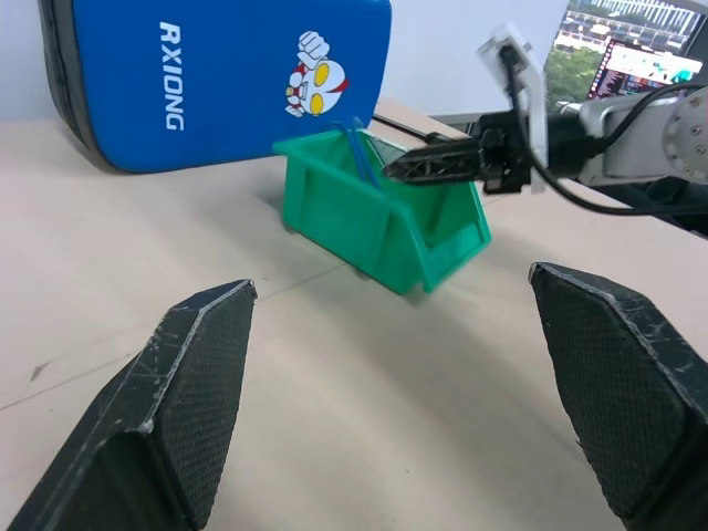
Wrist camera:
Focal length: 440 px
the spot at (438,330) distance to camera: 12.3 inches.
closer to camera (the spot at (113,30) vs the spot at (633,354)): The spot at (633,354).
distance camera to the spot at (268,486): 7.8 inches.
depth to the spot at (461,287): 14.2 inches.
